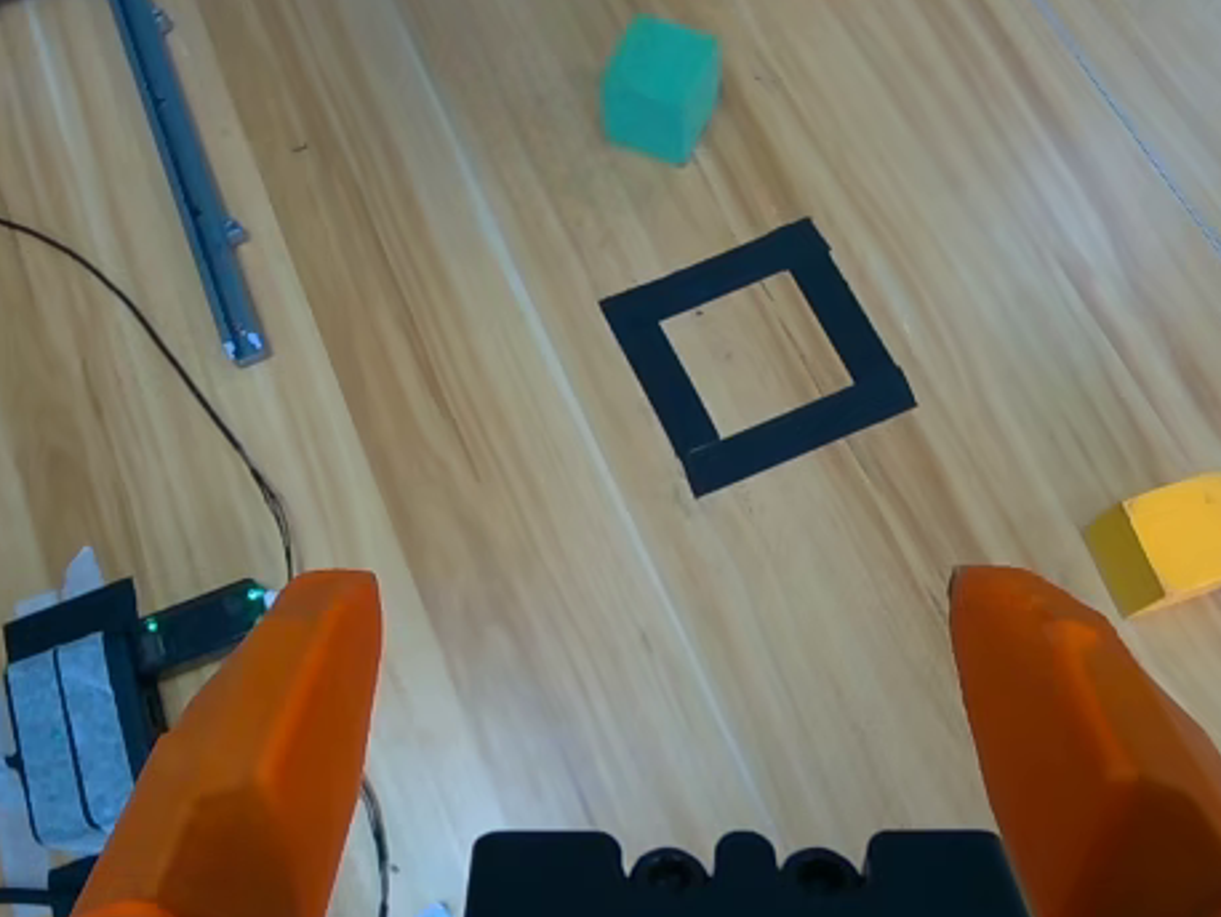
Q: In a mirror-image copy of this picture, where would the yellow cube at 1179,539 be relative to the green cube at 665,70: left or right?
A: left
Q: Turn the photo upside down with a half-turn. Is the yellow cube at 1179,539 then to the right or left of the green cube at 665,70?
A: left
